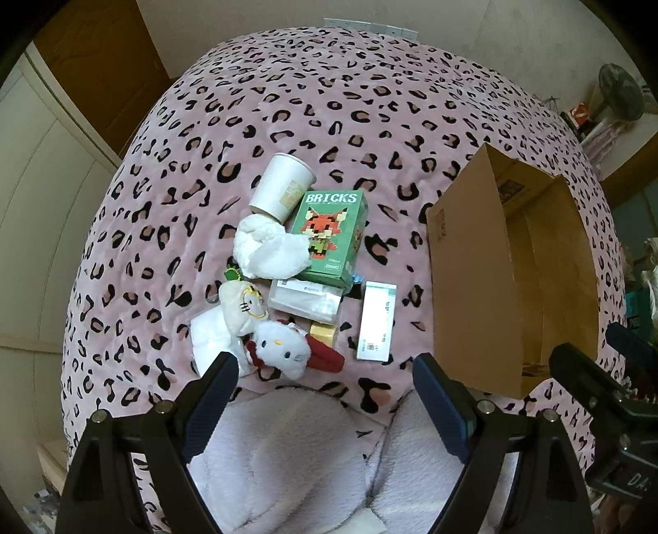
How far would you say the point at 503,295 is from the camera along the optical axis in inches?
6.47

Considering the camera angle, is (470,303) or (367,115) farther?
(367,115)

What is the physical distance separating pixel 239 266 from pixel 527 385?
32.7 centimetres

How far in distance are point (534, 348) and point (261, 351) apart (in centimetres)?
35.6

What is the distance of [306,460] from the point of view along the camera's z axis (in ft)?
0.70

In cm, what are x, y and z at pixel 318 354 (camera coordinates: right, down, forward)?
(-0.7, 8.2, 28.5)

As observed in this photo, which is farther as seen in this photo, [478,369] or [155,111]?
[155,111]

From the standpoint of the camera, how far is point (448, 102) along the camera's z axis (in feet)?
1.26

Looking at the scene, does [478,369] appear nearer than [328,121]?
Yes

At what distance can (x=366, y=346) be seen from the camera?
0.914 feet

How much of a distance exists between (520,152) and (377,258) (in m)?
0.46

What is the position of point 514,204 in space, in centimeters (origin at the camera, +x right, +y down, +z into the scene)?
(25.3, -10.4, 25.4)

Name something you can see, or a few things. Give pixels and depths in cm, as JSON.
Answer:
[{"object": "white-green carton", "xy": [376, 321], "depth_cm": 28.4}, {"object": "cream plush charm", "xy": [243, 304], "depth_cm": 27.0}, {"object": "Hello Kitty plush", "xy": [284, 349], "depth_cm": 26.7}, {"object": "fluffy white blanket", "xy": [309, 452], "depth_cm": 22.1}, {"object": "small yellow block", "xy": [324, 333], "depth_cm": 29.7}, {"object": "white cloth", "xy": [269, 251], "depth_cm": 26.8}]

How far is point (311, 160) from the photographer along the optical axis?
35.7cm

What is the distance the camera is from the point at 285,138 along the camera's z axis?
36.2cm

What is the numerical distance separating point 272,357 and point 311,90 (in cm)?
47.4

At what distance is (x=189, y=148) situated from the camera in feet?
1.20

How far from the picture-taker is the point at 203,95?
1.277ft
